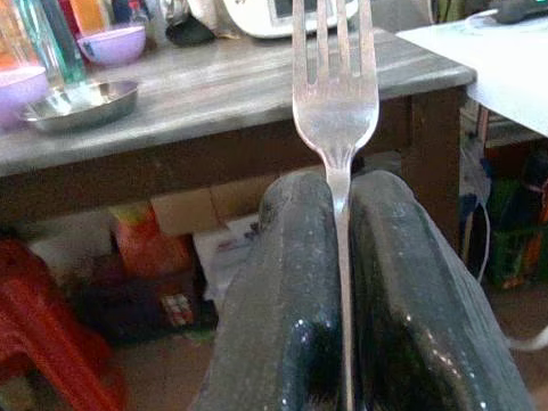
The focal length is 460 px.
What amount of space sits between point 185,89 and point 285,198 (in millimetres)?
621

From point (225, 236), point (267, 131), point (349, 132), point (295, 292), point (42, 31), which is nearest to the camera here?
point (295, 292)

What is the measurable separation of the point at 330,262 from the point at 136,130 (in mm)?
506

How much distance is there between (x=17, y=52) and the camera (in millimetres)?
874

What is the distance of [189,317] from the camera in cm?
126.5

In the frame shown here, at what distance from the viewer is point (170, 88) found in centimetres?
69.4

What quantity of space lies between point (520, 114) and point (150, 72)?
63.0 centimetres

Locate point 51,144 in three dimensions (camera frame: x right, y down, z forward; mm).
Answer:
(-261, -73, 553)

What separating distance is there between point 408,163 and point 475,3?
44.6cm

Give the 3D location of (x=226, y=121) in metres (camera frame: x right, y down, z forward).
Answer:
(-0.055, -0.097, 0.529)

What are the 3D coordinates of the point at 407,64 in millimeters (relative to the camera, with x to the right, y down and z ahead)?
(175, -186, 589)

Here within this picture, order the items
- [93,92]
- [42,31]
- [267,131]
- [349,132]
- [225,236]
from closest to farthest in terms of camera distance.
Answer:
[349,132] < [267,131] < [93,92] < [42,31] < [225,236]

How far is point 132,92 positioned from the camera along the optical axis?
0.590 meters

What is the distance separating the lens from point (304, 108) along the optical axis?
0.118 metres

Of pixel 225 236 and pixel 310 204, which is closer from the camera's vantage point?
pixel 310 204

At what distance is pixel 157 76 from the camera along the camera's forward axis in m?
0.790

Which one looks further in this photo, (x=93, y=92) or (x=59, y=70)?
(x=59, y=70)

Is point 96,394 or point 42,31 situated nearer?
point 42,31

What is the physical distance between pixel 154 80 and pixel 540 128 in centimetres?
58.8

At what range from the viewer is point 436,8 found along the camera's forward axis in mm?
979

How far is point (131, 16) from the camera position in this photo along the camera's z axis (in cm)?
103.9

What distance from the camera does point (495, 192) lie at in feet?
3.432

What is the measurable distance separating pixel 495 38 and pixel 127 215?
35.89 inches
